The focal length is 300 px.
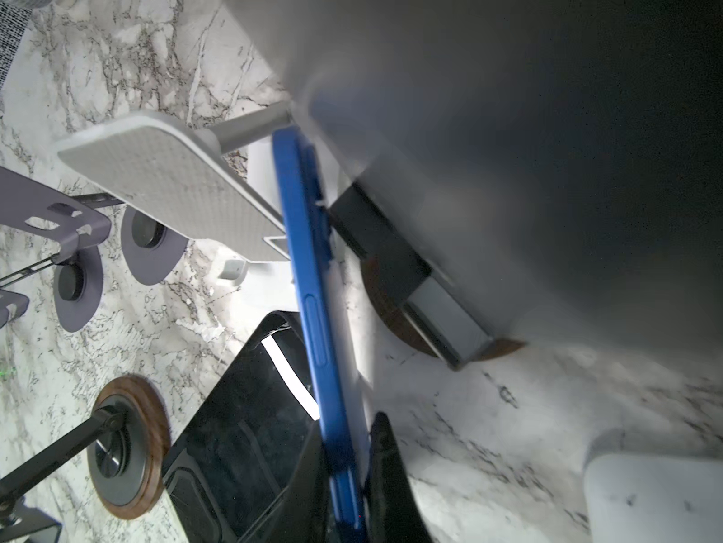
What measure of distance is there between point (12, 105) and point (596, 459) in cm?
65.6

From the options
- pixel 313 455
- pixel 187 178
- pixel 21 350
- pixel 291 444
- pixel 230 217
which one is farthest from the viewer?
pixel 21 350

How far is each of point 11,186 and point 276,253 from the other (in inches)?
5.69

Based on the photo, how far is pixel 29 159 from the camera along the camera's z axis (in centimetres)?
32.8

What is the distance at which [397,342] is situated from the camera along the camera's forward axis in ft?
0.511

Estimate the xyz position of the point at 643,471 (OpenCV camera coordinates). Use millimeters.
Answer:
(97, 64, 115)

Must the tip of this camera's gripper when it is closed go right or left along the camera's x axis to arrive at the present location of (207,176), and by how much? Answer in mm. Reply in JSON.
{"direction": "left", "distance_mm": 43}

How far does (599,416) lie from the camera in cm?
12.7

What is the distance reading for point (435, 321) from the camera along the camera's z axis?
95 mm

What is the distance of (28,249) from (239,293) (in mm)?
318

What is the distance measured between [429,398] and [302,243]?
0.349ft

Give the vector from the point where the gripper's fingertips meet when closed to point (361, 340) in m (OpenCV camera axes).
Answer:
(0.008, -0.013, 0.068)

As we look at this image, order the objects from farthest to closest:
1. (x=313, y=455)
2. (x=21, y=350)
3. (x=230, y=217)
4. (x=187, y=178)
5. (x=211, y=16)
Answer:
(x=21, y=350) > (x=211, y=16) > (x=230, y=217) > (x=187, y=178) > (x=313, y=455)

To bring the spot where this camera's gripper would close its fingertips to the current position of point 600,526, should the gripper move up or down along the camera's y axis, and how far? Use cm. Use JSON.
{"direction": "down", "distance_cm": 3.8}

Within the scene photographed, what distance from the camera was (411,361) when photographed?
0.153m

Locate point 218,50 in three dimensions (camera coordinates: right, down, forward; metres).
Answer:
(-0.110, -0.159, 0.219)

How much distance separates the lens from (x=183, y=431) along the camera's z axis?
0.196 meters

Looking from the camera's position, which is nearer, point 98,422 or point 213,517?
point 213,517

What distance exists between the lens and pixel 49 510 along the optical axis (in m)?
0.258

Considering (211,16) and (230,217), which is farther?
(211,16)

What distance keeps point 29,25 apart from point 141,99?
31.0cm

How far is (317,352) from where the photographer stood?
0.265 ft

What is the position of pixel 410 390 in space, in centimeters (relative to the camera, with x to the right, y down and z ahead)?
(2.3, 5.4, 15.3)

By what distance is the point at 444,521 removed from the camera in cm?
14.4

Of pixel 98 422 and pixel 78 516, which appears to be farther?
pixel 78 516

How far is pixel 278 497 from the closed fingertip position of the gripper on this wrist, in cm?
10.5

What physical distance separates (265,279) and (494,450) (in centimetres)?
14.0
